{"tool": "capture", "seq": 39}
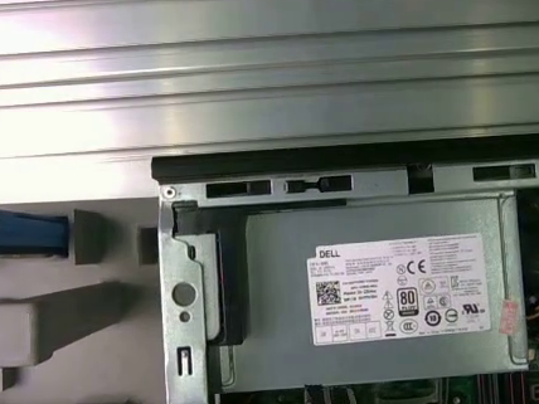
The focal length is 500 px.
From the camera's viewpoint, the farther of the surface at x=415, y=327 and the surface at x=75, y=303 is the surface at x=75, y=303.
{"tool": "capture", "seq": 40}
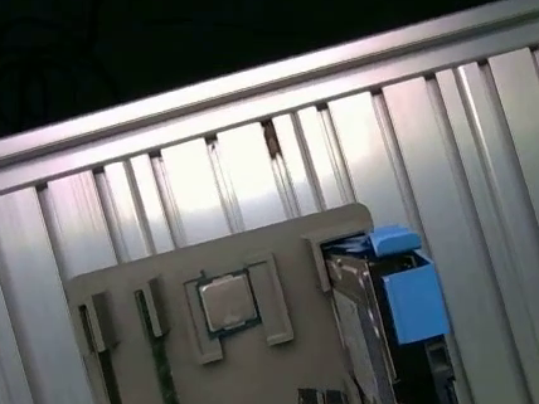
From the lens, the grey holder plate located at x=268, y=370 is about 33 cm away.
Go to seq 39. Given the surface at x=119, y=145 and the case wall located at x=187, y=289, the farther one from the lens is the surface at x=119, y=145.
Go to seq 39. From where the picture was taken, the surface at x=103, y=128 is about 39 cm away.
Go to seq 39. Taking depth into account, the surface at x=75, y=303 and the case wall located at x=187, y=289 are 12 cm apart.
